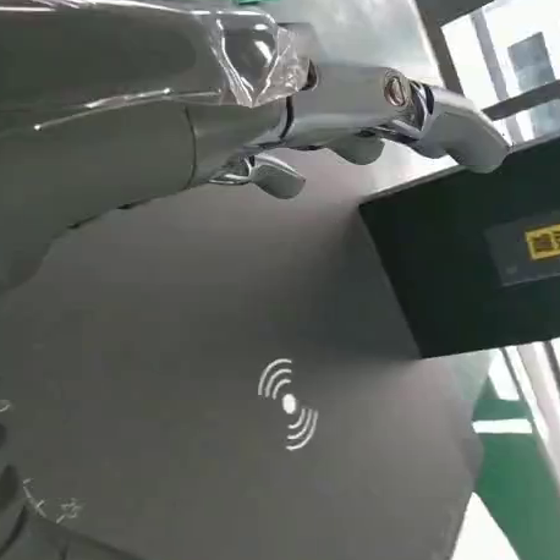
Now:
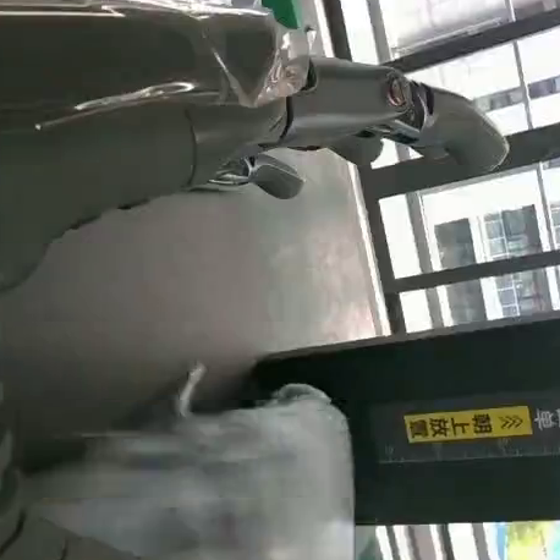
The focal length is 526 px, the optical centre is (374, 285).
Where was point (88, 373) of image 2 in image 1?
[203, 232]
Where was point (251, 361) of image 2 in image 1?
[352, 205]
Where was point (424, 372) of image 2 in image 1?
[542, 182]
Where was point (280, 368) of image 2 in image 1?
[383, 207]
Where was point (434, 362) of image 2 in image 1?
[552, 169]
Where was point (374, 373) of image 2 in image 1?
[485, 194]
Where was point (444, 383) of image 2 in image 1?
out of view
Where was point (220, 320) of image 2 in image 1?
[314, 167]
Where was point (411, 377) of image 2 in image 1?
[527, 190]
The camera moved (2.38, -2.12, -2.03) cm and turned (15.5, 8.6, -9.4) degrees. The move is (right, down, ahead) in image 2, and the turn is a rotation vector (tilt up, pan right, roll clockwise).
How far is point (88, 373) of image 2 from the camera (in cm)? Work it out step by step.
Same point in image 1: (203, 232)
Lens distortion: small
With the camera's turn undone = (203, 232) rotated by (-15.5, -8.6, 9.4) degrees = (110, 340)
Parallax in y = 340 − 373 = -33 px
Pixels from centre = 340 − 285 = 55 px
Depth = (focal length × move down − pixels from centre × move ahead) ÷ parallax = (526 × (-2.12) − 55 × (-2.03)) ÷ (-33) = (-1115.12 − (-111.65)) ÷ (-33) = -1003.47 ÷ (-33) = 30.4 cm
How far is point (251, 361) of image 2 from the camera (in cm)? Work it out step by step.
Same point in image 1: (352, 205)
Lens distortion: small
With the camera's turn undone = (352, 205) rotated by (-15.5, -8.6, 9.4) degrees = (274, 339)
Parallax in x = 274 − 251 = 23 px
Pixels from centre = 274 − 374 = -100 px
Depth = (focal length × move right − pixels from centre × move ahead) ÷ parallax = (526 × 2.38 − (-100) × (-2.03)) ÷ 23 = (1251.88 − 203) ÷ 23 = 1048.88 ÷ 23 = 45.6 cm
